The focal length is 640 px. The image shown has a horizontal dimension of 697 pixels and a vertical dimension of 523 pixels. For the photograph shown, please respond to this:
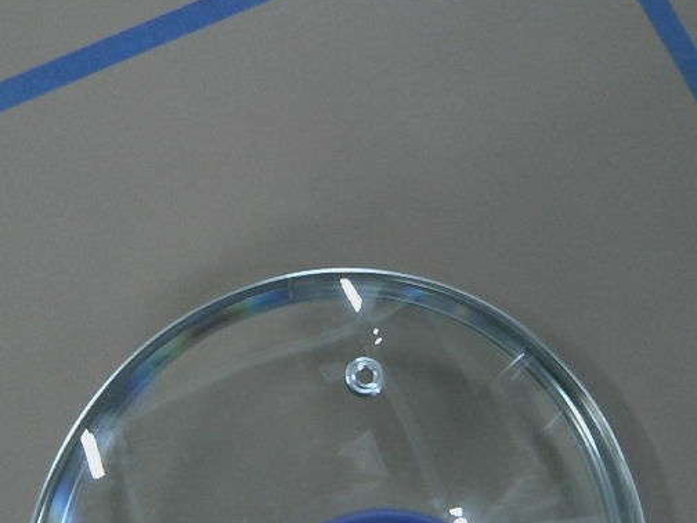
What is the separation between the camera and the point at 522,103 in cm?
23.2

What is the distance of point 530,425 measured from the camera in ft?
0.70

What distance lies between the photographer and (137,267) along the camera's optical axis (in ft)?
0.71

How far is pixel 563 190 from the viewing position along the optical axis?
23.0 centimetres

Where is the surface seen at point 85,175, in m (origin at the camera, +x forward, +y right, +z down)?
(0.217, -0.090, -0.030)

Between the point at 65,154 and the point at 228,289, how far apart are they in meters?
0.07

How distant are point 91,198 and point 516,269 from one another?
0.15 meters

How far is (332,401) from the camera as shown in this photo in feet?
0.70

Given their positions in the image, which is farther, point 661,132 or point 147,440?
point 661,132

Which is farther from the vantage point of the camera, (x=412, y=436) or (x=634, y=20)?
(x=634, y=20)

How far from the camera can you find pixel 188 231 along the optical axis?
21.8 centimetres

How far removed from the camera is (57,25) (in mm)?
223

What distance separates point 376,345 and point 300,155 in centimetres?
7.1

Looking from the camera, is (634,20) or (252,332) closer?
(252,332)

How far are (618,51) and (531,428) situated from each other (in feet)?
0.46

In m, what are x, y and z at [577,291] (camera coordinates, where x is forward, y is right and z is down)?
(0.226, 0.080, 0.010)

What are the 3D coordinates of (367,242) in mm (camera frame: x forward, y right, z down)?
(222, 6, -6)

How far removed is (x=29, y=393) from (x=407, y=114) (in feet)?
0.52

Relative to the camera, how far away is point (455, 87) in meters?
0.23

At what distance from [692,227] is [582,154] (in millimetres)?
47

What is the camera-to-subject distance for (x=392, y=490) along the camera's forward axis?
211mm
